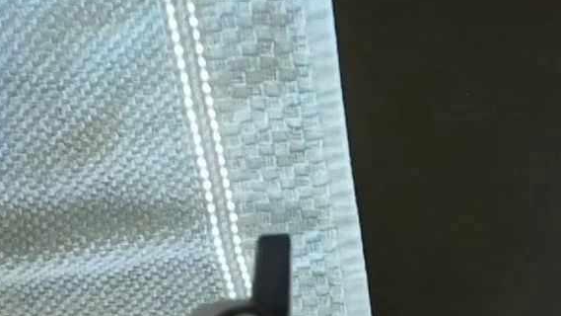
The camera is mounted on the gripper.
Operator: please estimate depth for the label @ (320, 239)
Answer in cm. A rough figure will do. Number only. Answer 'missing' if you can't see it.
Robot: missing
Operator: Distance of the spot at pixel (315, 229) from the lens? Answer in cm. A rough figure will do. Number only.
Robot: 33
Operator: Find the depth of the spot at pixel (194, 111). Answer in cm. A rough figure will do. Number only.
Robot: 31
Operator: towel visible?
Robot: yes
